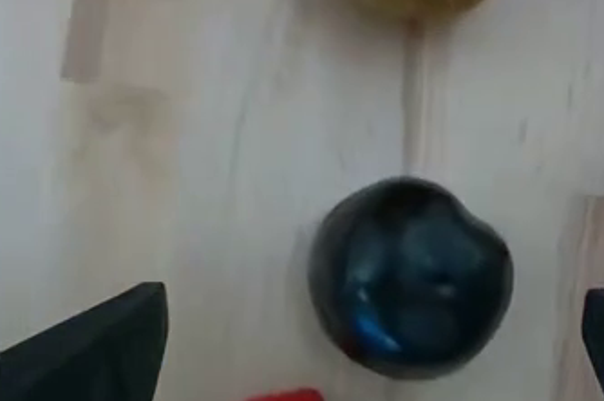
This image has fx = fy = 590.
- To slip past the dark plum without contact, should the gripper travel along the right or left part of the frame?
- Left.
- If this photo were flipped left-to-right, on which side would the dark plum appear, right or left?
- Left.
